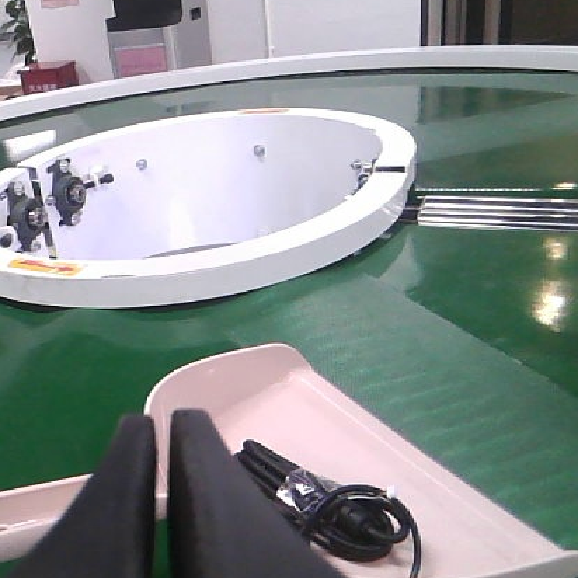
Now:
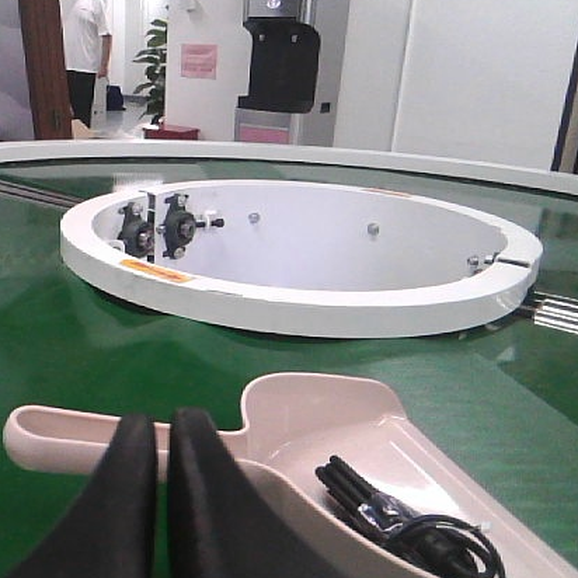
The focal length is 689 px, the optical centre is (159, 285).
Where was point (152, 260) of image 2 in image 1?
[49, 235]
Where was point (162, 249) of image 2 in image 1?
[56, 219]
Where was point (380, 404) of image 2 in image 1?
[286, 364]
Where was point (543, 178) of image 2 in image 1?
[411, 56]
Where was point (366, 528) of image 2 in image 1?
[287, 511]
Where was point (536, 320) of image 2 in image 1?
[420, 221]
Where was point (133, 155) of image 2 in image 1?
[8, 117]
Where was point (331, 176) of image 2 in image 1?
[211, 97]
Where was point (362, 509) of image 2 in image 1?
[280, 494]
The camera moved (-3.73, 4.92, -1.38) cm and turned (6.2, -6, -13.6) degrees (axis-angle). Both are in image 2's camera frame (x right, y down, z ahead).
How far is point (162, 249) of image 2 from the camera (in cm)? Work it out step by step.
Same point in image 1: (56, 219)
Lens distortion: small
With the camera's turn undone = (56, 219) rotated by (-6.2, 6, 13.6) degrees = (138, 280)
Parallax in y = 280 − 249 = 31 px
Pixels from centre = 280 − 285 = -5 px
Depth = (focal length × move down − pixels from centre × move ahead) ÷ parallax = (689 × 4.92 − (-5) × (-1.38)) ÷ 31 = (3389.88 − 6.9) ÷ 31 = 3382.98 ÷ 31 = 109.1 cm
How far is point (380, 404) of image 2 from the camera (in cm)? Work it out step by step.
Same point in image 1: (286, 364)
Lens distortion: small
With the camera's turn undone = (286, 364) rotated by (-6.2, 6, 13.6) degrees = (333, 481)
Parallax in y = 481 − 404 = 77 px
Pixels from centre = 481 − 285 = 196 px
Depth = (focal length × move down − pixels from centre × move ahead) ÷ parallax = (689 × 4.92 − 196 × (-1.38)) ÷ 77 = (3389.88 − (-270.48)) ÷ 77 = 3660.36 ÷ 77 = 47.5 cm
